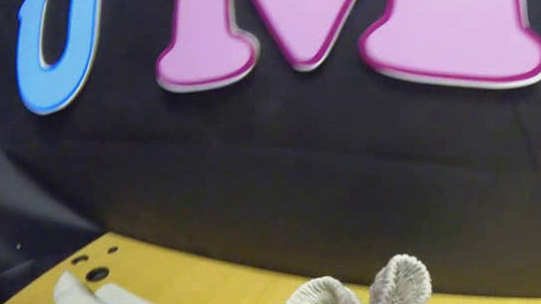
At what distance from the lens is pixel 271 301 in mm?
319

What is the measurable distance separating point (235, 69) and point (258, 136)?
81mm

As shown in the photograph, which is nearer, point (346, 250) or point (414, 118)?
point (414, 118)

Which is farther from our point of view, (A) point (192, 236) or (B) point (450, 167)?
(A) point (192, 236)

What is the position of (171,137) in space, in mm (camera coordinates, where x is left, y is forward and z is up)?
(123, 383, 24)

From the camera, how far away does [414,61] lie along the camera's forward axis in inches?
8.81

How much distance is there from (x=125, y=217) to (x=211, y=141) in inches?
10.58

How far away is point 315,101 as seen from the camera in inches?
11.26

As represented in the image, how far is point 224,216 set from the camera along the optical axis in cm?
39.3

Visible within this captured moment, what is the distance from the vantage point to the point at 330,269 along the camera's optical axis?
13.54 inches

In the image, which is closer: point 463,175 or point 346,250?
point 463,175

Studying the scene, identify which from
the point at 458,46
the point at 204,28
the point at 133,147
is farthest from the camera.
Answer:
the point at 133,147

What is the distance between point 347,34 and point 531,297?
37.1cm

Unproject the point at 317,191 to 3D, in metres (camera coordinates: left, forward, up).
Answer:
(-0.048, 0.322, -0.046)

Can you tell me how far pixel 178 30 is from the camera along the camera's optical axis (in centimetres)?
30.8

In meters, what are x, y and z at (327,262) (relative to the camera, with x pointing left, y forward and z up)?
(-0.062, 0.343, -0.144)

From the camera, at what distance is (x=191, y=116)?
0.355 metres

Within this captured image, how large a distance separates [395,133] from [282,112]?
10.8cm

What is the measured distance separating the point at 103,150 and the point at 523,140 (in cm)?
54.2

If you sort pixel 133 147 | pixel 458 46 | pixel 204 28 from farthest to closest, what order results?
pixel 133 147 → pixel 204 28 → pixel 458 46

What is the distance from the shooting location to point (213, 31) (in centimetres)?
29.1

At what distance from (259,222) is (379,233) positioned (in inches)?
5.60

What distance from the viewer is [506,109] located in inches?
8.36
